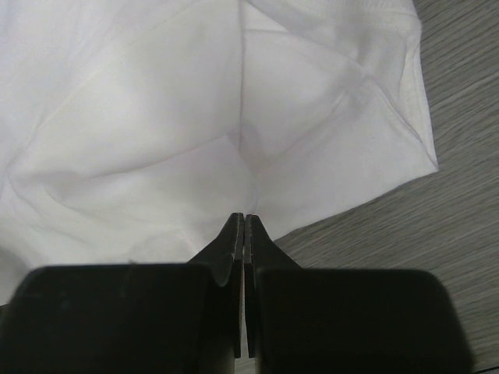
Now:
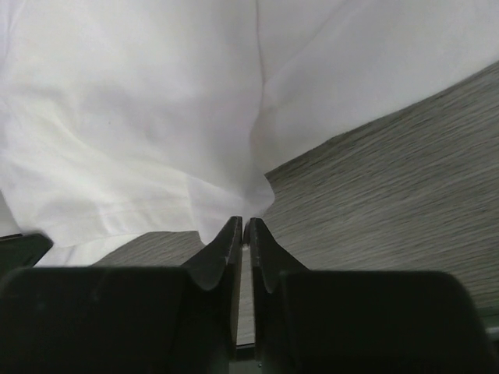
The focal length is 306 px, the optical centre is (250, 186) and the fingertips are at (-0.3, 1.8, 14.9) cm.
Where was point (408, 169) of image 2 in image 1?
[354, 257]
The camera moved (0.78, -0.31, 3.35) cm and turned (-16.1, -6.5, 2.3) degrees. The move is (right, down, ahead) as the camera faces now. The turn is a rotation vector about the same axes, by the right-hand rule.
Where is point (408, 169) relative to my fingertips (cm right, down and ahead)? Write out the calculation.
Match in image 1: (354, 257)
Lens distortion: small, but the point shifts too little to triangulate reliably
Depth by eye ~ 14.2 cm
Right of the camera = (x - centre x) * depth / focal length = (408 - 250) * 14.2 / 306 = 7.3 cm
Down from the camera = (y - centre y) * depth / focal length = (169 - 186) * 14.2 / 306 = -0.8 cm
From the fingertips = (right, down, depth) - fingertips = (7.3, -0.8, 14.2) - (-0.3, 1.8, 14.9) = (7.6, -2.6, -0.7) cm
Between the fingers? no
